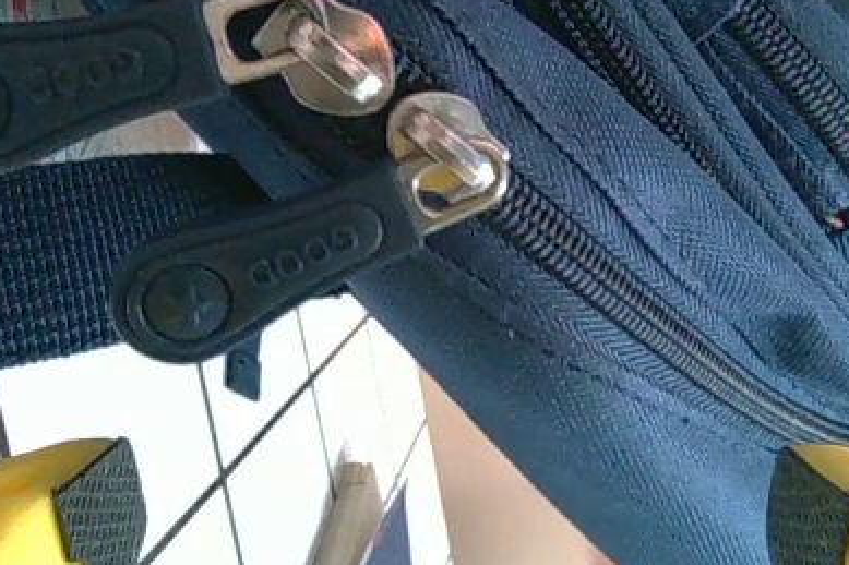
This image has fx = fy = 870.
Input: When the bag located at (x=699, y=221) is dragged toward the photo's centre, which side of it leads, left or right?
Output: left
Input: If I flick the bag located at (x=699, y=221) sideways toward whichever left-or-right border of the image is farthest, does it go left or right?
Output: left
